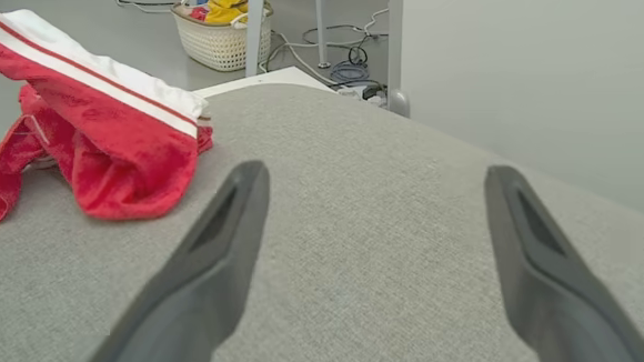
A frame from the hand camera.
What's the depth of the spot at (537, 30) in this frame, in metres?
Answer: 0.625 m
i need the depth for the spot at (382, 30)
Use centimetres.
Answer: 183.7 cm
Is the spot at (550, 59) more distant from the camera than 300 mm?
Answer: Yep
